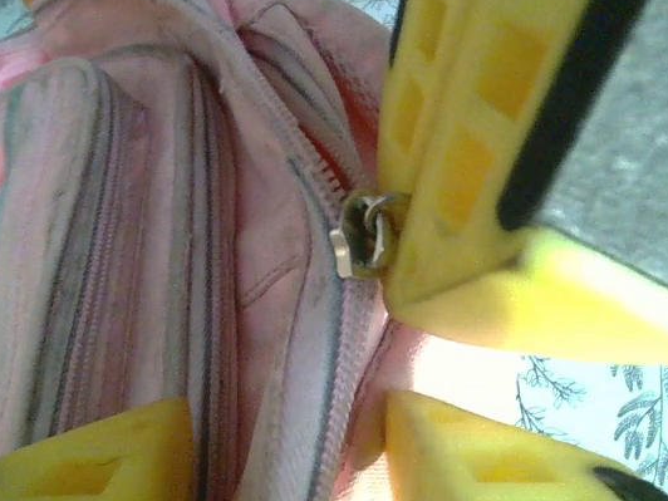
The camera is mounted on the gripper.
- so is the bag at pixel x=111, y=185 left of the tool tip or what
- Yes
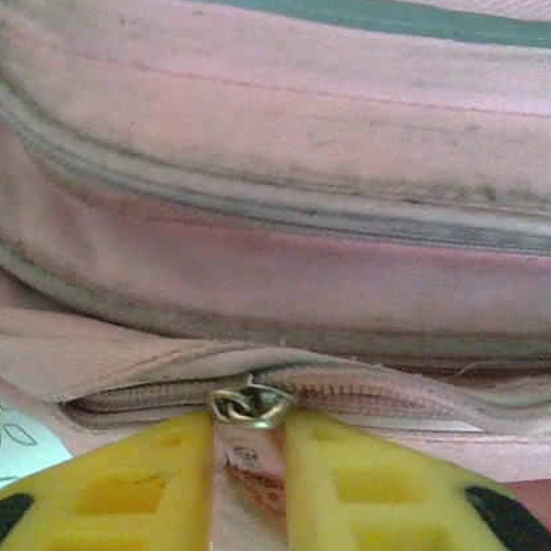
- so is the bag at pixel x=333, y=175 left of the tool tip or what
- No
